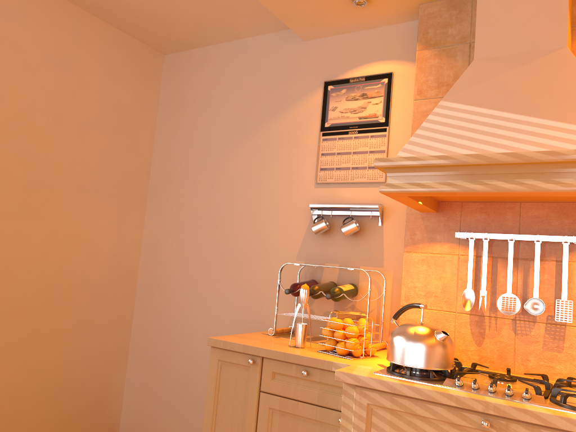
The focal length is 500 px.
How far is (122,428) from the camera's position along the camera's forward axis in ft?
11.1

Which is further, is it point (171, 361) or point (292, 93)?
point (171, 361)

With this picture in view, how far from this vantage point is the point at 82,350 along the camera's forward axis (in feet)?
10.3

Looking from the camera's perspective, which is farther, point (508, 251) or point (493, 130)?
point (508, 251)

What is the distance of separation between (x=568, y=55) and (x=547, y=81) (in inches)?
5.7

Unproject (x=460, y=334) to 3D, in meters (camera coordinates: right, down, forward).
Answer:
(0.76, 0.52, 2.19)

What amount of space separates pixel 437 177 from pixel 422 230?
0.57 meters

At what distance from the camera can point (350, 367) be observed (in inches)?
74.5

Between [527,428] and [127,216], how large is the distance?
271 centimetres

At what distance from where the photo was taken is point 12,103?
107 inches

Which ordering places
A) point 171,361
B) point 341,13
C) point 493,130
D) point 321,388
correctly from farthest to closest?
point 171,361 → point 341,13 → point 321,388 → point 493,130

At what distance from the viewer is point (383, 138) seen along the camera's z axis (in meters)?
2.66

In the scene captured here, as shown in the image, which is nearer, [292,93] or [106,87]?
[292,93]

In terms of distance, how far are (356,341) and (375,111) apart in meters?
1.27

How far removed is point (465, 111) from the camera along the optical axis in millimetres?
1919

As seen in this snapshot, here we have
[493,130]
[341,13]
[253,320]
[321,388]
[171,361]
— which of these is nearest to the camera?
[493,130]

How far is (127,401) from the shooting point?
338 centimetres

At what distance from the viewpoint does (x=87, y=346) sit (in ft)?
10.4

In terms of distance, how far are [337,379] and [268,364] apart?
0.45 meters

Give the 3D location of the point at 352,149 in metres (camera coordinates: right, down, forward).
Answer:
(0.36, -0.36, 2.75)

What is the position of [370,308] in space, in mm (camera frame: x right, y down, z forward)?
(428, 478, 2575)

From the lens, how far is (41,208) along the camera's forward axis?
2.88 m

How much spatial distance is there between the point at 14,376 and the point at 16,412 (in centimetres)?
21
